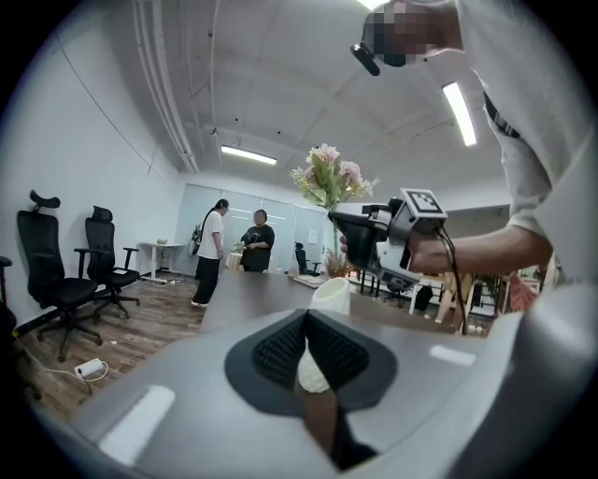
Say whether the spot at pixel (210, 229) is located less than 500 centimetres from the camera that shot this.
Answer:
yes
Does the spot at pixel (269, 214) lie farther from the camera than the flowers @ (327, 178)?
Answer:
yes
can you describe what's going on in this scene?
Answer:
it's a wide fisheye view of a bright room with white walls, a wood-look floor and black office chairs along the left side. someone on the right is holding a gripper device with a square marker on it near some pink flowers, over a grey table with a white container on it. two more people are standing by another part of the room in the background.
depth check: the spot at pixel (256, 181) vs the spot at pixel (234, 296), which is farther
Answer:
the spot at pixel (256, 181)
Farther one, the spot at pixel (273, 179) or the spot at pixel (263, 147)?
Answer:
the spot at pixel (273, 179)
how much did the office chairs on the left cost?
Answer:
i can't tell what the chairs cost from a photo.
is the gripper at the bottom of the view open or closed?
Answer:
it looks partly open, with the black fingers close together at the tips and a gap between them lower down.
